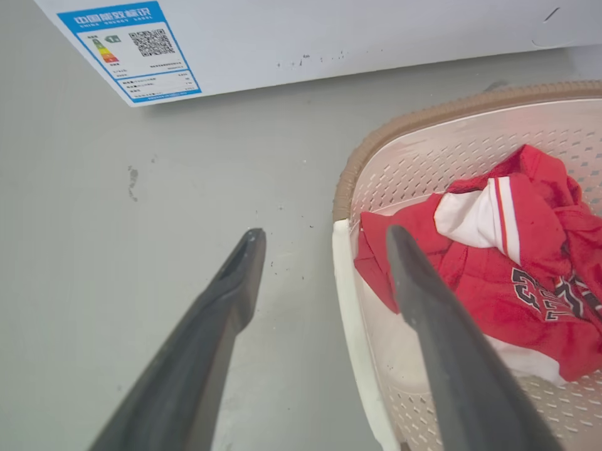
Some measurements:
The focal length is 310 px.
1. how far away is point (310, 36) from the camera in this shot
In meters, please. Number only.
0.282
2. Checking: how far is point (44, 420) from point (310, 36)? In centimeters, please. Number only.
46.1
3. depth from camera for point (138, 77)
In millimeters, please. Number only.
301
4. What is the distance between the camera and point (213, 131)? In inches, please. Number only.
15.2
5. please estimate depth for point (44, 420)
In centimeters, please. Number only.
32.6
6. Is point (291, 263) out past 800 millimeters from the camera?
No.
